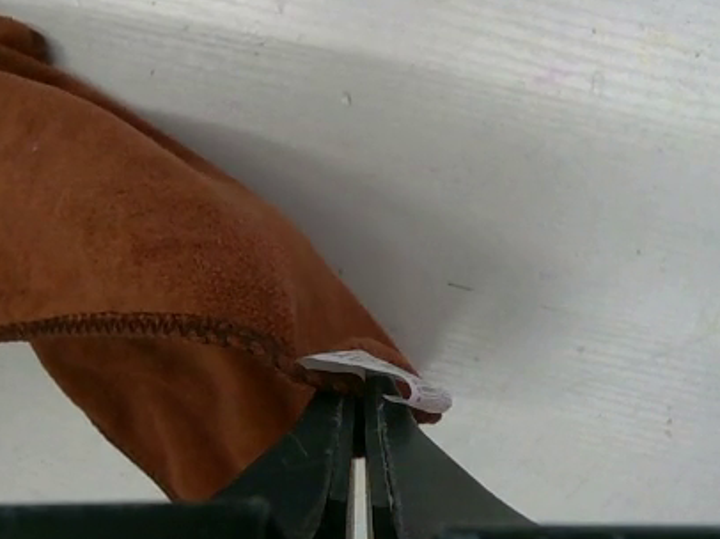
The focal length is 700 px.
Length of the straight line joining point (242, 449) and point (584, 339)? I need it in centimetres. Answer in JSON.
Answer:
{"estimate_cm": 14.9}
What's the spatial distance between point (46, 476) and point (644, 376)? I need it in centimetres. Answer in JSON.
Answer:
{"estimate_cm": 27.3}
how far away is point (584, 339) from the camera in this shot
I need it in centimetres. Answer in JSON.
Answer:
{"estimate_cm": 26.5}
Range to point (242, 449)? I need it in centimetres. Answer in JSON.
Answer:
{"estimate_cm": 29.7}
